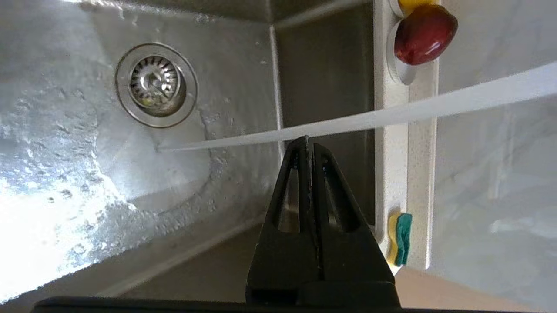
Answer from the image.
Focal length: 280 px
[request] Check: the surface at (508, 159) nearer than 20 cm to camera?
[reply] No.
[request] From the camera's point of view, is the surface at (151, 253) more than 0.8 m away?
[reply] No.
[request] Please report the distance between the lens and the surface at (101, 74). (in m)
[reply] 0.361 m.
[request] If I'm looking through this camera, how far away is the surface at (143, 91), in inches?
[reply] 15.8 in.
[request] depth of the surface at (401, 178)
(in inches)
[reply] 20.6 in.
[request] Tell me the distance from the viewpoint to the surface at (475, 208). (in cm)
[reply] 49.1 cm.
